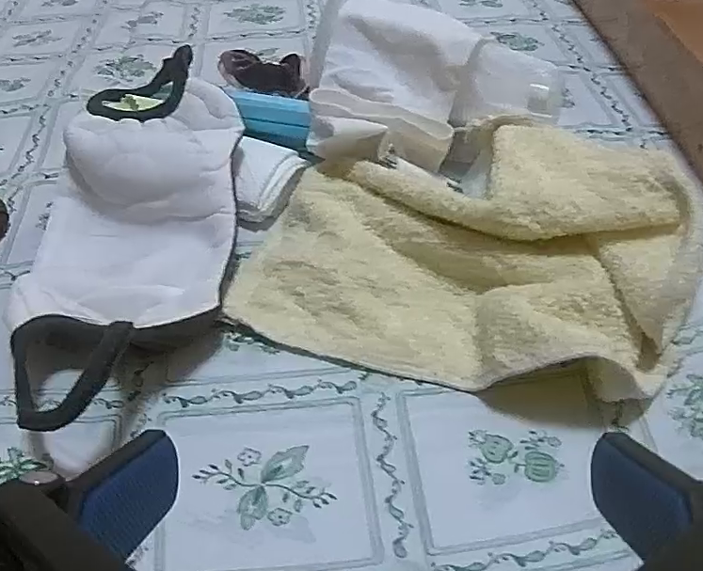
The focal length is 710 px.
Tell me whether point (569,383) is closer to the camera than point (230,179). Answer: yes
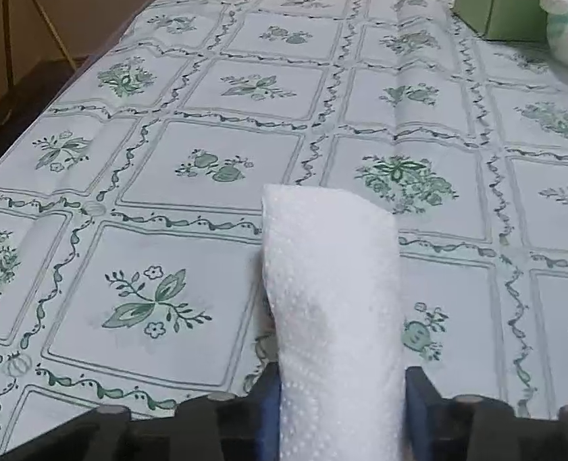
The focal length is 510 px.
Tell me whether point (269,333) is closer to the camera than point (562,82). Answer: yes
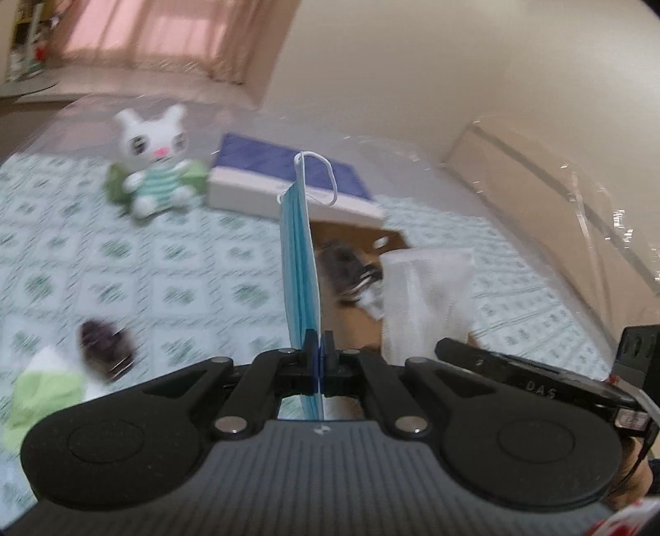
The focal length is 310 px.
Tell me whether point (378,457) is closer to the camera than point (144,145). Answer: yes
